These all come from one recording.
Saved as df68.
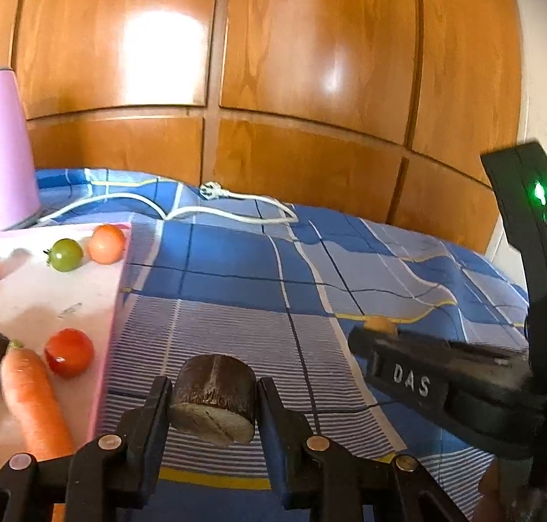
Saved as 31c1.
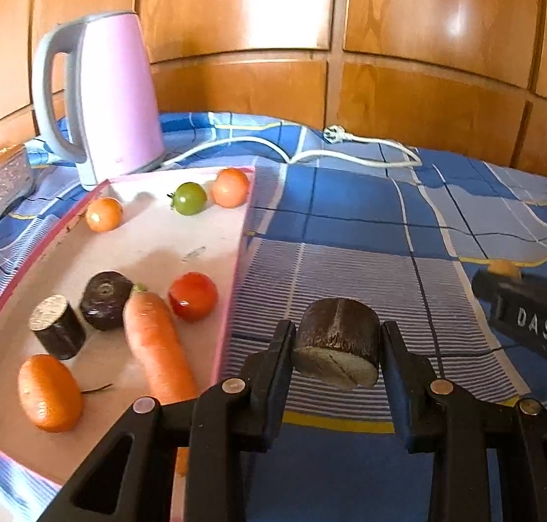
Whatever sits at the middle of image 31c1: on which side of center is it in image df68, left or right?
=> left
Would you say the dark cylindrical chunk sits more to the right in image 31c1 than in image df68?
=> yes
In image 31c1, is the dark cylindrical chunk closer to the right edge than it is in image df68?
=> yes
